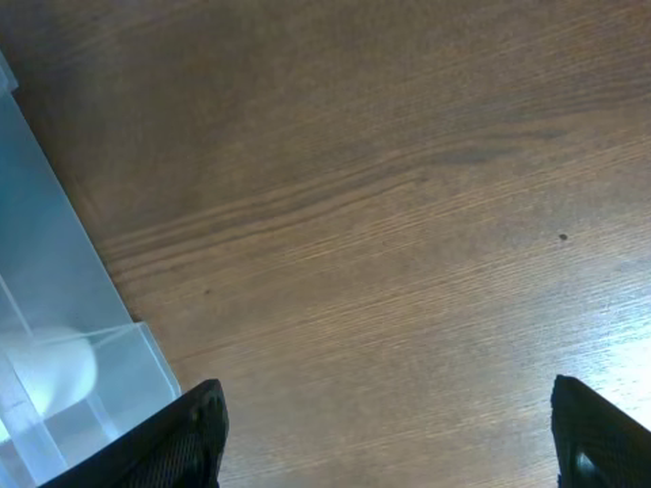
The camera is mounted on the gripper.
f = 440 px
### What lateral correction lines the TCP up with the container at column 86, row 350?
22.7 centimetres left.

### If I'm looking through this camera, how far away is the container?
~33.7 centimetres.

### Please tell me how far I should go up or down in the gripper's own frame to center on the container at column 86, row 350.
14.4 centimetres down.

